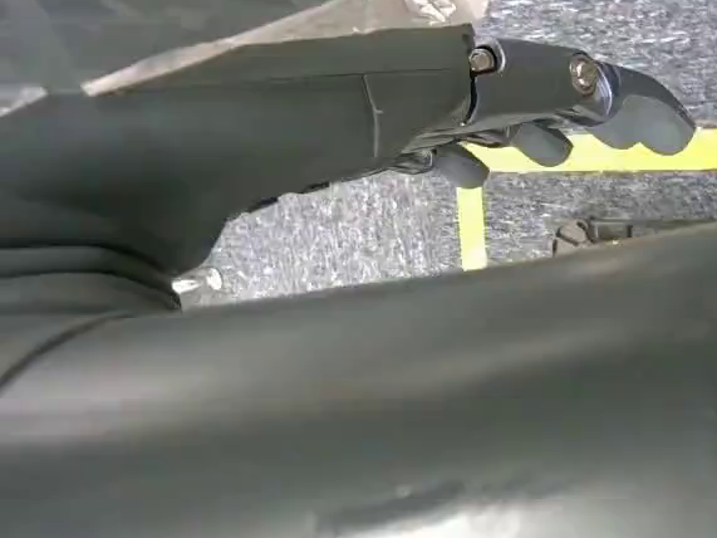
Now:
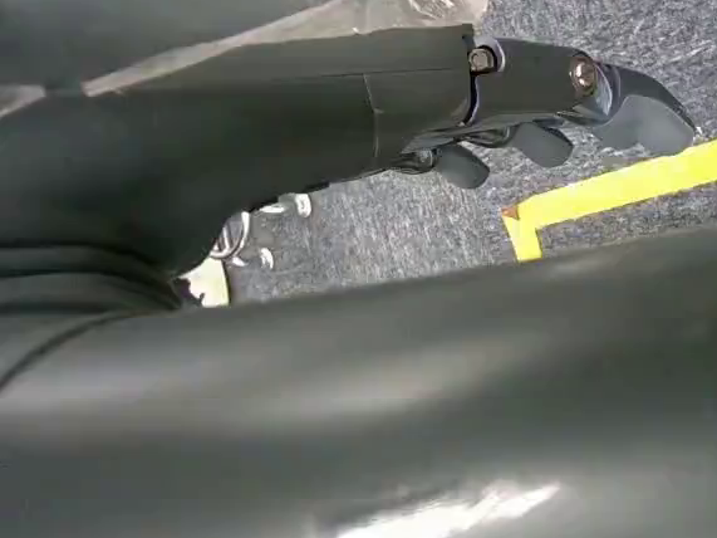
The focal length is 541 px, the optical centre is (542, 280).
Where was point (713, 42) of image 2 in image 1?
[688, 34]
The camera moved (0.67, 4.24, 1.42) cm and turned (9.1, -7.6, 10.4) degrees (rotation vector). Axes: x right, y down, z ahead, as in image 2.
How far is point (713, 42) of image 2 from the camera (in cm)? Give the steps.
Same point in image 1: (688, 34)
Lens distortion: small
With the camera's turn undone = (688, 34) rotated by (-9.1, 7.6, -10.4) degrees = (717, 96)
Shift in y = 96 - 42 = 54 px
Pixels from centre = 96 - 280 = -184 px
Depth = (focal length * move down - pixels from centre * move ahead) / shift = (541 * 4.24 - (-184) * 1.42) / 54 = (2293.84 - (-261.28)) / 54 = 2555.12 / 54 = 47.3 cm
